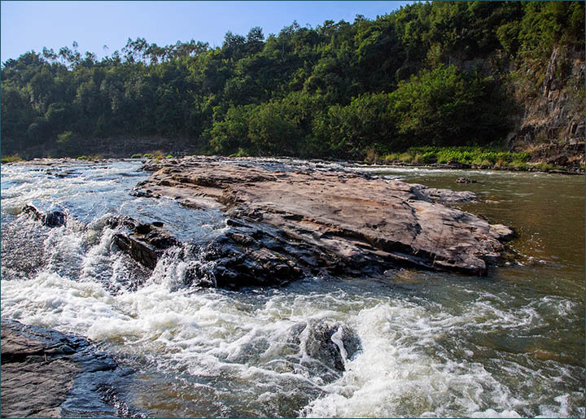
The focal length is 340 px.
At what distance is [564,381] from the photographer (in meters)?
3.73

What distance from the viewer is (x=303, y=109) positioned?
49719 mm

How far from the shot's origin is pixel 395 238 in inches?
299

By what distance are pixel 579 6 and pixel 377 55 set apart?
30.4 m

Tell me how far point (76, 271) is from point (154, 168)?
46.5 ft

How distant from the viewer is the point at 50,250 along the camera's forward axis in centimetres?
802

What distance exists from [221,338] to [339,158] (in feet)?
124

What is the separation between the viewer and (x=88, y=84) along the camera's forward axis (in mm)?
71000

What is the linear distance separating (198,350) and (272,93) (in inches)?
2505

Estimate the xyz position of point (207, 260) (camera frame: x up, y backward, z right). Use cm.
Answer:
(-101, -678, -168)

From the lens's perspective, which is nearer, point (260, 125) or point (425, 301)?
point (425, 301)

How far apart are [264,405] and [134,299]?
3.48 metres

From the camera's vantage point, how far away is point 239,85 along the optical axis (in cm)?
6512

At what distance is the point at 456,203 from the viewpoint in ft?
43.4

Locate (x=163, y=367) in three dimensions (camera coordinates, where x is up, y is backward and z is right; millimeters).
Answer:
(-1863, -4043, -1532)

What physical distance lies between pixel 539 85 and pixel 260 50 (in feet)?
199

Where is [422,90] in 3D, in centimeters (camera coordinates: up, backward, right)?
(1351, -3897, 1467)

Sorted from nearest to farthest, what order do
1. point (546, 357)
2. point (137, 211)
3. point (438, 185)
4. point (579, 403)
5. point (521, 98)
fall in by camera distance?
point (579, 403)
point (546, 357)
point (137, 211)
point (438, 185)
point (521, 98)

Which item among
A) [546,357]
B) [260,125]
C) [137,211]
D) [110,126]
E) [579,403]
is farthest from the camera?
[110,126]

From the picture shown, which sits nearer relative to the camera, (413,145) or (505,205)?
(505,205)

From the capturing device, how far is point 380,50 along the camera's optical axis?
2160 inches

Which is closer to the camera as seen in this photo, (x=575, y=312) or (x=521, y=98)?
(x=575, y=312)

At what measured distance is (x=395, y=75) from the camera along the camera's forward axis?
53.2 meters
